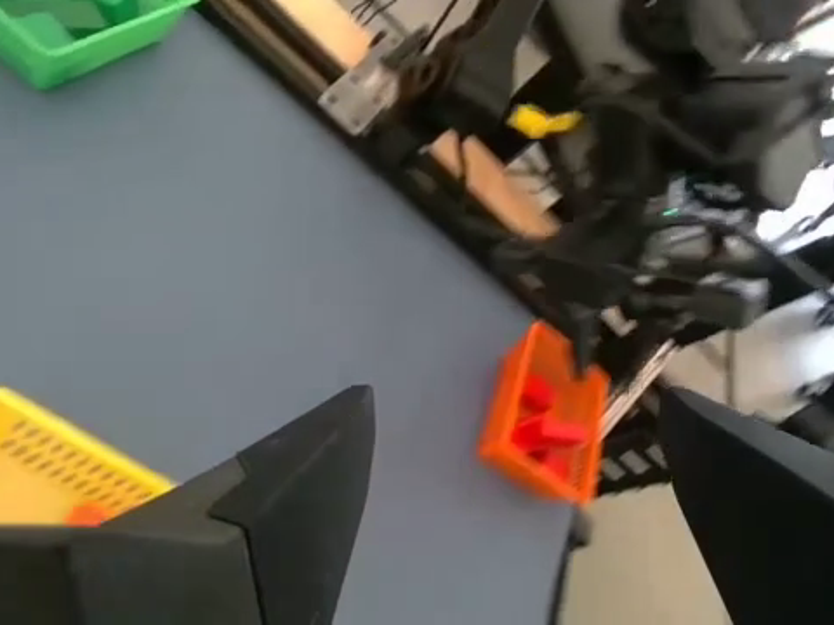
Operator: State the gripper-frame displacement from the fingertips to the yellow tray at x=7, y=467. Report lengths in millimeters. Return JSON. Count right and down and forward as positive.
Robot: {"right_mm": -263, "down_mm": 127, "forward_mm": 162}
